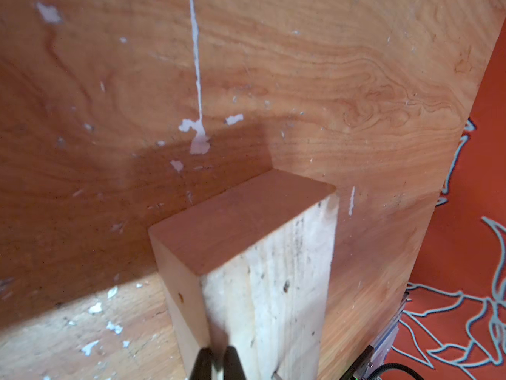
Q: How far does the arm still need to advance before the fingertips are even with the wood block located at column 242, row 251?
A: 0.8cm
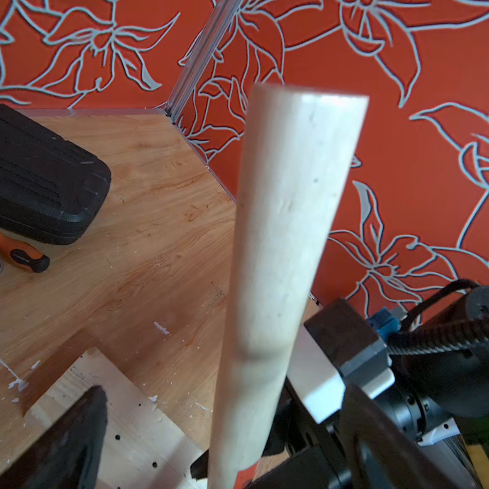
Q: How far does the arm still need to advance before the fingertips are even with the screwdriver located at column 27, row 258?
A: 23.4cm
